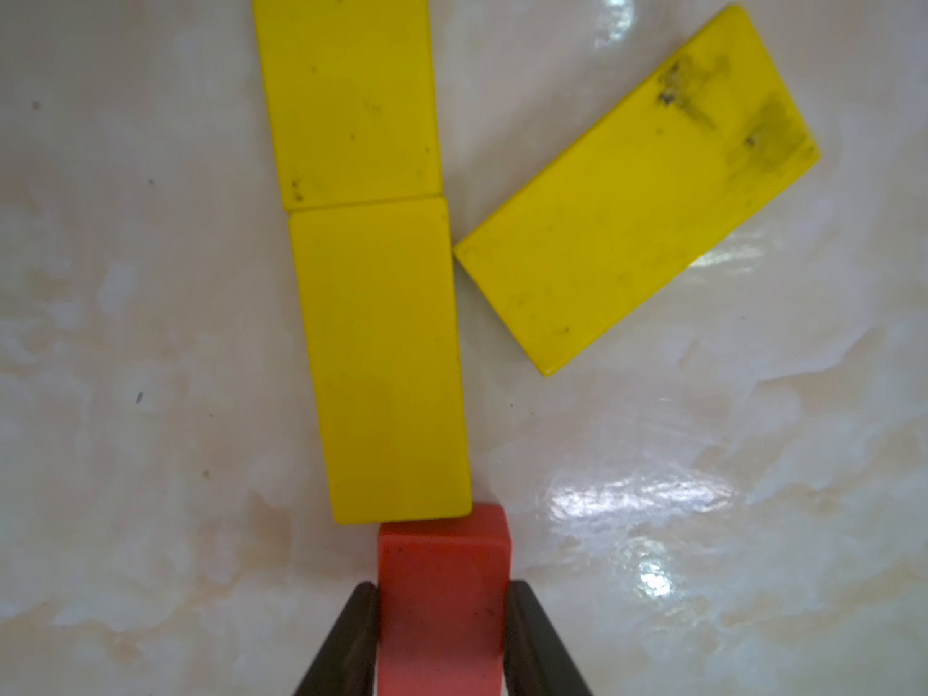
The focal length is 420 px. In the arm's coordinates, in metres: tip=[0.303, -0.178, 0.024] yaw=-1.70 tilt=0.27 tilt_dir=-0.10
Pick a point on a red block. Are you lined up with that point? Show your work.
Red block: pixel (441, 619)
Where the gripper would land: (444, 601)
Gap right in the image: about 0.000 m
Gap up in the image: about 0.000 m
Image right, in the arm's axes = (cos(yaw), sin(yaw)) = (cos(-1.70), sin(-1.70)) = (-0.129, -0.992)
Image up, in the arm's axes = (-sin(yaw), cos(yaw)) = (0.992, -0.129)
Move = gap right * image right + gap up * image up = 0.000 * (-0.129, -0.992) + 0.000 * (0.992, -0.129) = (0.000, 0.000) m
New position = tip + move = (0.303, -0.178) + (0.000, 0.000) = (0.303, -0.178) m
Length of the move = sqrt(0.000^2 + 0.000^2) = 0.000 m
Lined up (within 0.02 m)? 0.000 < 0.02, so yes
